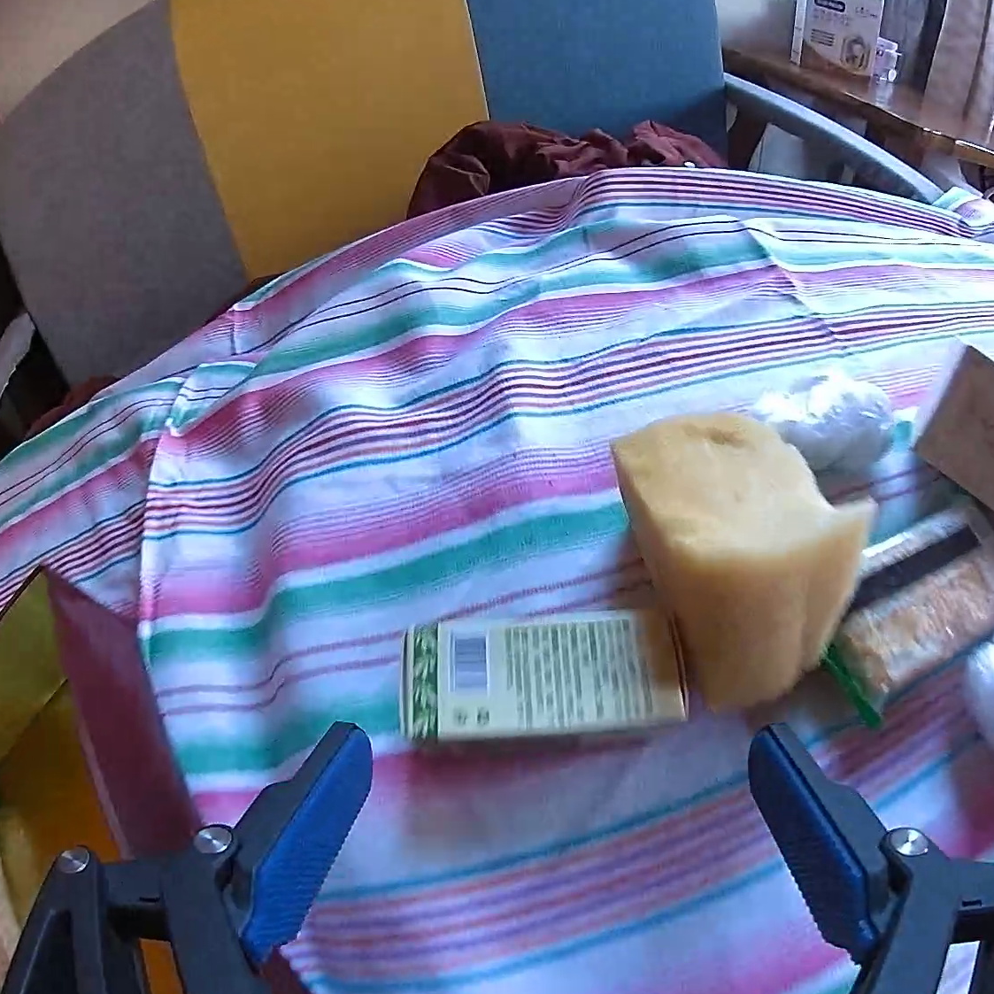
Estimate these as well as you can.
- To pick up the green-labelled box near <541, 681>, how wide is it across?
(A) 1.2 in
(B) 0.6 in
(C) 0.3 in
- A
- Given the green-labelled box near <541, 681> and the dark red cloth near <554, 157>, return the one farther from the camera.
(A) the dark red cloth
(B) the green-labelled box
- A
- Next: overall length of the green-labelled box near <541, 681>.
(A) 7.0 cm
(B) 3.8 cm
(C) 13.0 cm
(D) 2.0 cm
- A
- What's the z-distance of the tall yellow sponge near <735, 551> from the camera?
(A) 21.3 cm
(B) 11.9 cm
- B
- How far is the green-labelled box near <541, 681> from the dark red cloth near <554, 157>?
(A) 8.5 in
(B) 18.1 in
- B
